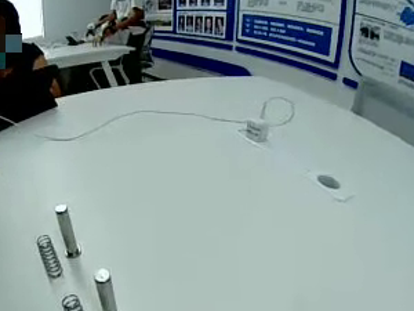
camera range to point (x=207, y=64) - 3.4 metres
point (x=13, y=164) depth from viewpoint - 0.4 metres
point (x=88, y=87) depth value - 2.3 metres
